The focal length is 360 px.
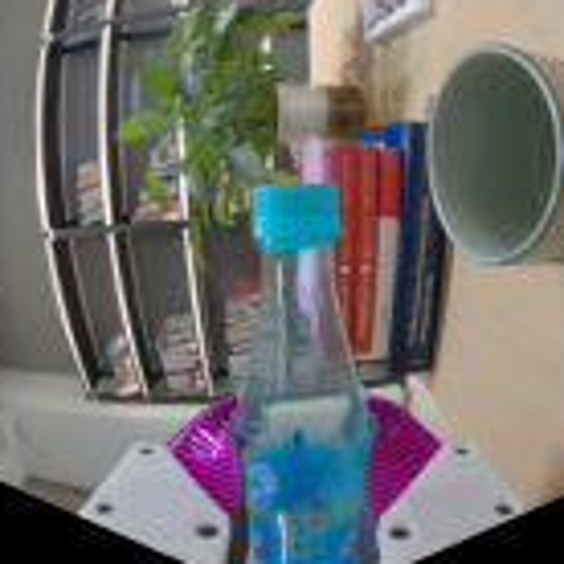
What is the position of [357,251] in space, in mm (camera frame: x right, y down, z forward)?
(72, -29, 334)

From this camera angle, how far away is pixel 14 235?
6.126 feet

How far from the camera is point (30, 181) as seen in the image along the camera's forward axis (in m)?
1.761

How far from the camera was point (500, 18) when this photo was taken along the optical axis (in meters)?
0.172

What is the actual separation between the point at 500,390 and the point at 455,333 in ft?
0.275

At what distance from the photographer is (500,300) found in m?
0.245

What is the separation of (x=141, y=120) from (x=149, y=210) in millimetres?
1362

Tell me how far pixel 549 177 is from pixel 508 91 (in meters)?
0.066

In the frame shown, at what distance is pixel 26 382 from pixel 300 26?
9.942ft

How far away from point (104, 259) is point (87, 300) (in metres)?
0.326

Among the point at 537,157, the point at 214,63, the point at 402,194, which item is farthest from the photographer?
the point at 214,63

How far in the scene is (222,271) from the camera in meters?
2.090

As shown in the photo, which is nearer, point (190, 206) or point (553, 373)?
point (553, 373)

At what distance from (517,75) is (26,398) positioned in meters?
2.809

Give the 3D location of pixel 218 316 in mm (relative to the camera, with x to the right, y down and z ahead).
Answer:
(-393, 218, 2189)

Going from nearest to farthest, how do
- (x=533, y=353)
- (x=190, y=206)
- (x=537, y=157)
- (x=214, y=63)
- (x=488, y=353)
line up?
(x=537, y=157), (x=533, y=353), (x=488, y=353), (x=214, y=63), (x=190, y=206)

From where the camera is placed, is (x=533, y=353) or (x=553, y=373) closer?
(x=553, y=373)

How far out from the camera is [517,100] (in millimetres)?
140

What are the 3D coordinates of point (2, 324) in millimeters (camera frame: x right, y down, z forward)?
(-2175, 388, 2094)

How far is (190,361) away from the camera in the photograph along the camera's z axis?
2.068 metres

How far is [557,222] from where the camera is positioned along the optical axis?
0.325 feet

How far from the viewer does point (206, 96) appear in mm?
403

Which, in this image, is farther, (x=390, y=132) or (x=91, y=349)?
(x=91, y=349)
